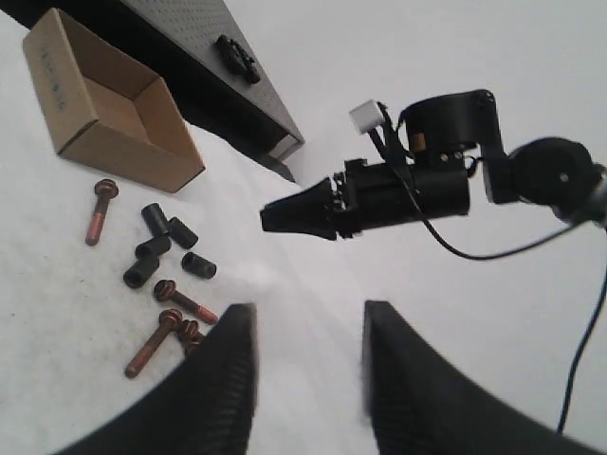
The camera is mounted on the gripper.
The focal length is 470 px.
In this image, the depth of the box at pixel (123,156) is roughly 446 mm.
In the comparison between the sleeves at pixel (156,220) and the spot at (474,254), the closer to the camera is the sleeves at pixel (156,220).
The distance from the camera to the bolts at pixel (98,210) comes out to 396 mm.
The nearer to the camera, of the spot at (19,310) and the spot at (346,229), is the spot at (19,310).
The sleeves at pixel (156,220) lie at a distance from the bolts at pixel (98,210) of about 62 mm.
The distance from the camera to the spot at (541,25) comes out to 805 mm.
